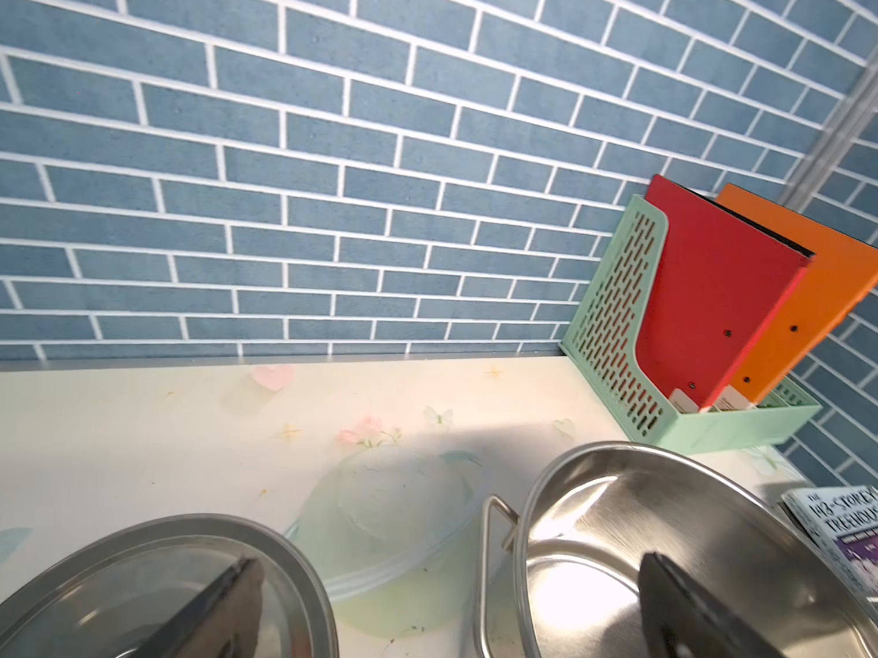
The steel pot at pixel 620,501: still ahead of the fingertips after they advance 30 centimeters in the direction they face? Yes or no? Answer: No
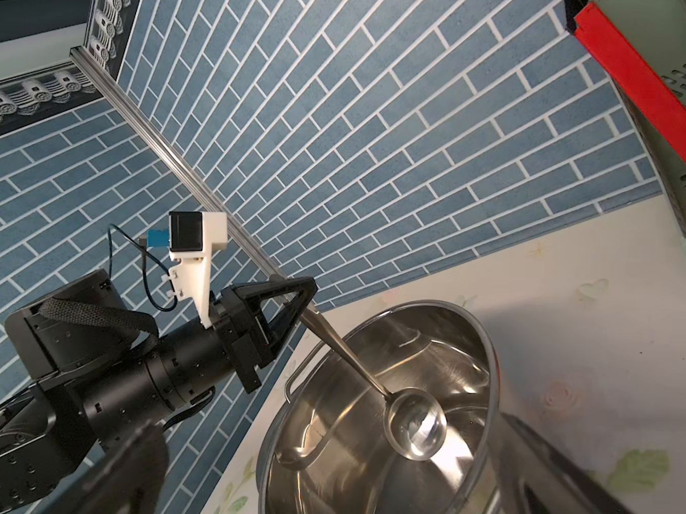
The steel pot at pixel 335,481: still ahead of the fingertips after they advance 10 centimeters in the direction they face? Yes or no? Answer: Yes
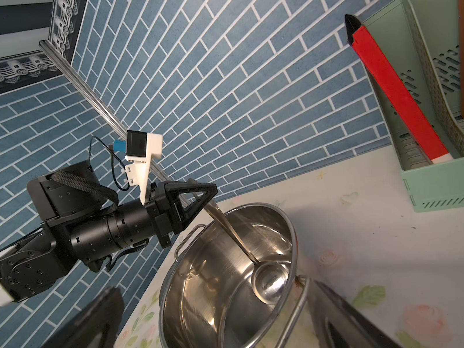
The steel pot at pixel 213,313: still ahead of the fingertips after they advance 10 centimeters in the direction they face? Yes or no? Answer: Yes
